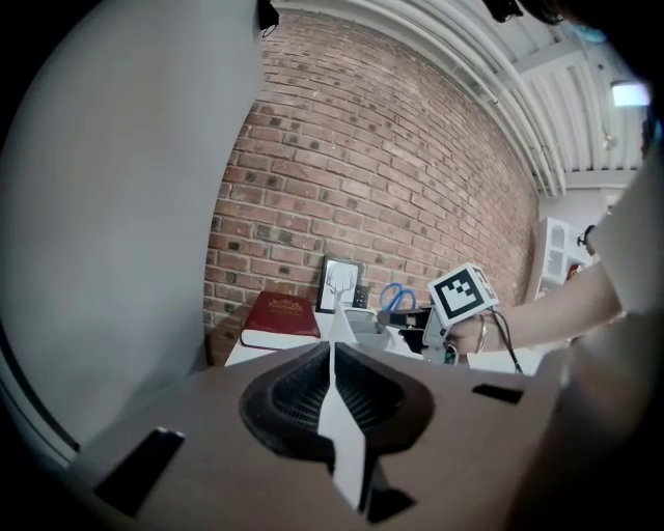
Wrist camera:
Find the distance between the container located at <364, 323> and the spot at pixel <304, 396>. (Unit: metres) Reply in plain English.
Measured point to point, the container located at <364, 323> and the spot at pixel <304, 396> are 0.310 metres apart.
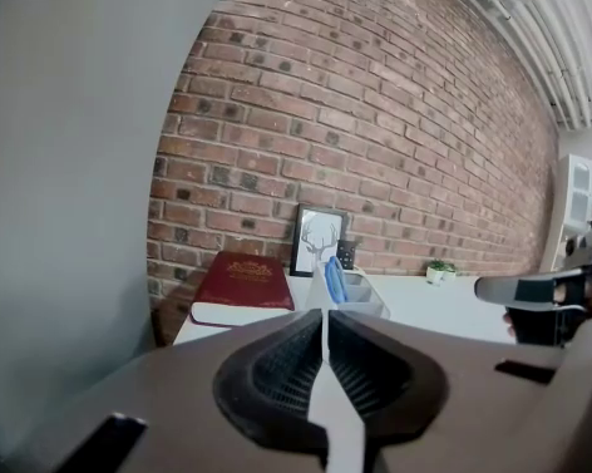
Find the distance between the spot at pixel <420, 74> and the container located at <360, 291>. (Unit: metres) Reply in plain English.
Measured point to point, the spot at pixel <420, 74> and the container located at <360, 291> are 0.822 metres apart.
